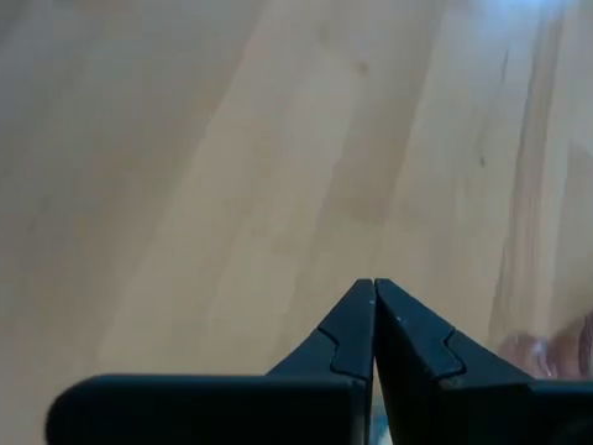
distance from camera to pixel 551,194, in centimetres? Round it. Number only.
31
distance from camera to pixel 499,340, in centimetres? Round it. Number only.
27
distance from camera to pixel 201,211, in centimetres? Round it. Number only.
27
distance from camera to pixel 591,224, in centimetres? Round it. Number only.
31
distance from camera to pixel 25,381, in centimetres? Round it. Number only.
23
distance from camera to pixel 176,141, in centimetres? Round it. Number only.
28
